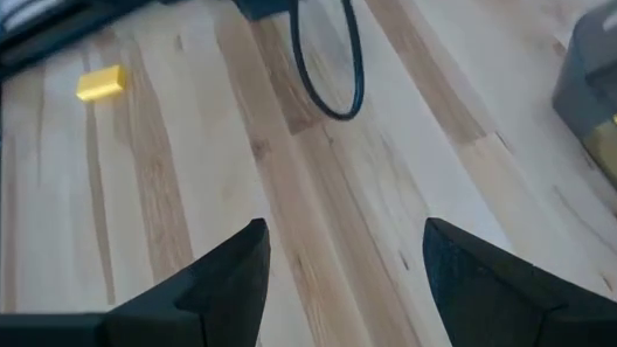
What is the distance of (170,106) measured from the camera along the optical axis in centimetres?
44.5

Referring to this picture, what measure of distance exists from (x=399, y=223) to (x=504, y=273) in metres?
0.258

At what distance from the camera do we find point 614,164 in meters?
0.275

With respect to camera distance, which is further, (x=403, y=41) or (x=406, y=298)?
(x=403, y=41)

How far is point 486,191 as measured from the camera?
31.4 cm

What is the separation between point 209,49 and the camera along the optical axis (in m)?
0.461

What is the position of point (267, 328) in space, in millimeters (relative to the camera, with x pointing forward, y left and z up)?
(324, 35, -133)

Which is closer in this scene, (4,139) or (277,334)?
(277,334)

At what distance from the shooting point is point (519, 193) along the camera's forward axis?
0.306m

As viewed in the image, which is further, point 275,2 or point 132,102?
point 132,102

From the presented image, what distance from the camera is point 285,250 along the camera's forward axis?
0.344m

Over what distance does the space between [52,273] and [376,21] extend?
44.3 cm

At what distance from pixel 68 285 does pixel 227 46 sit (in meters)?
0.317

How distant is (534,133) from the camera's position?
0.319 m

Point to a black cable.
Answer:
(358, 70)

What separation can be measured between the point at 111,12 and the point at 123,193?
10.68 inches

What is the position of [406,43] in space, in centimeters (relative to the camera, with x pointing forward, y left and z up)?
(38.7, -10.1, 13.4)

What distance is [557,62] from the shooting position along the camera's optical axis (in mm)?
336
